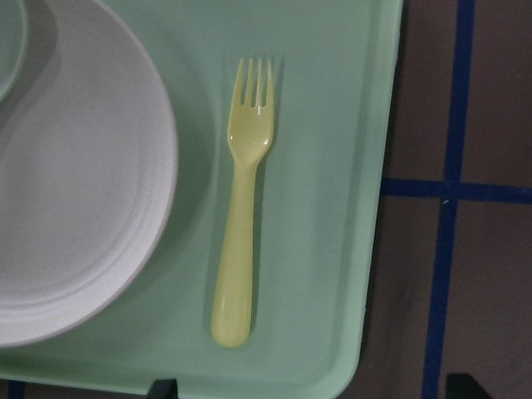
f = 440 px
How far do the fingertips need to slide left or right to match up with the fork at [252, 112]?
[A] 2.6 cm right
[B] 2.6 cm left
B
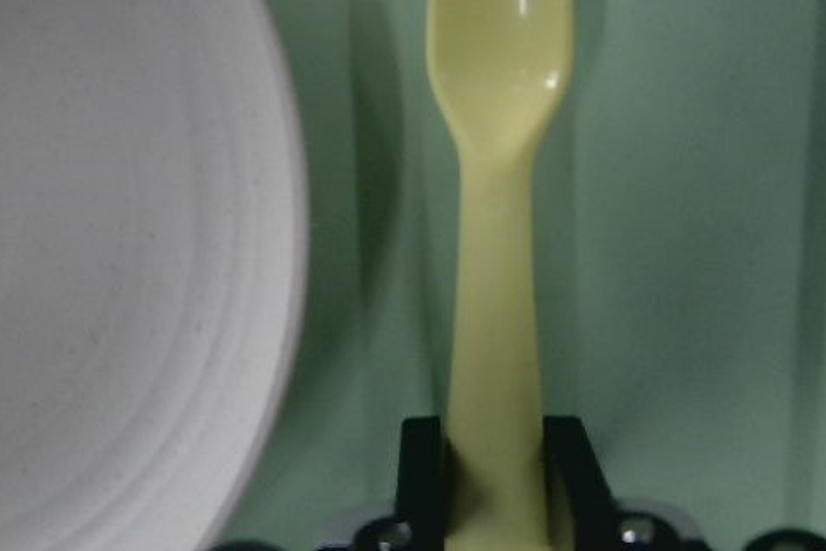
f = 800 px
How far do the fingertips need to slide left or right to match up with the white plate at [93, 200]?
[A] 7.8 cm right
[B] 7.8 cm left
B
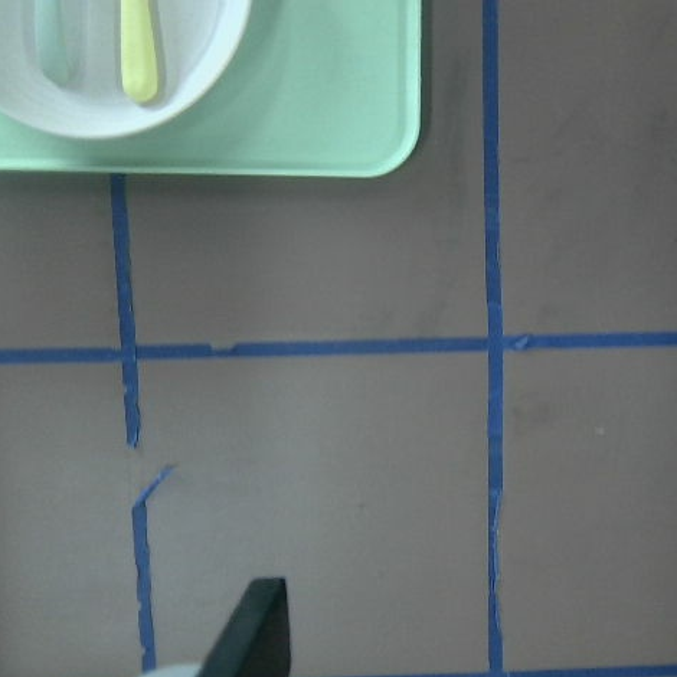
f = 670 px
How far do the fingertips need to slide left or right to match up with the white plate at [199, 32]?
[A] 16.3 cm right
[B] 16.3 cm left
B
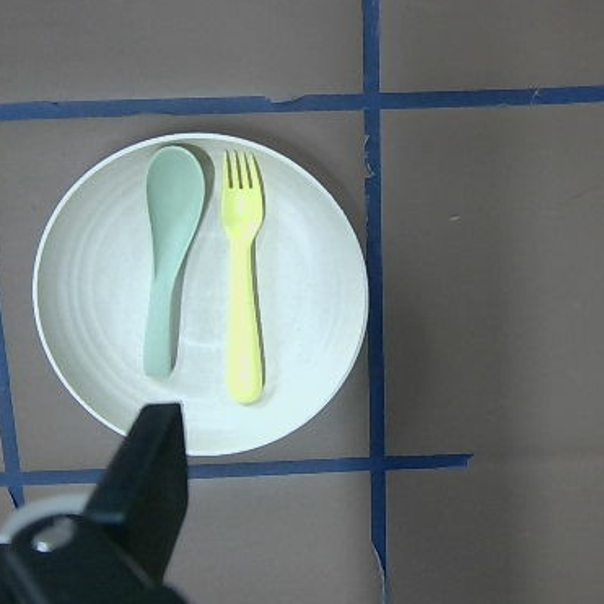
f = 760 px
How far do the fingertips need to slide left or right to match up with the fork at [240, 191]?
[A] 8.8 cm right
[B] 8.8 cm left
B
